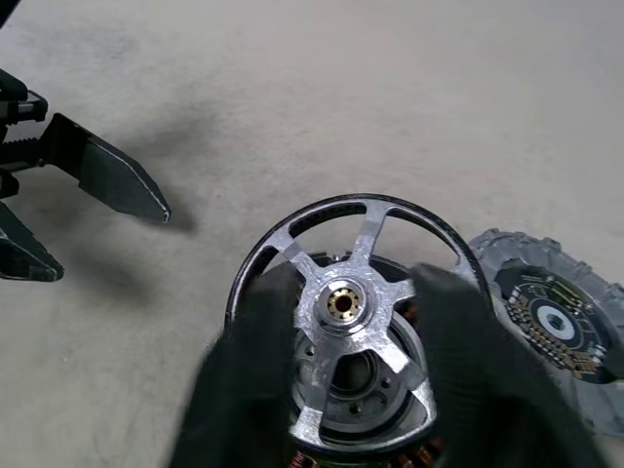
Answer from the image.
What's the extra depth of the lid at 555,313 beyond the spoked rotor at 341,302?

2 inches.

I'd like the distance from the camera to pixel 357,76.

11 inches.

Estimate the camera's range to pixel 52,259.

5 inches.

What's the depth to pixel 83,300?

6 inches.

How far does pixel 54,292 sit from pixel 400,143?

7 inches.

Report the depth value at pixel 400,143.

9 inches.

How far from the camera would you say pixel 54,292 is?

6 inches.

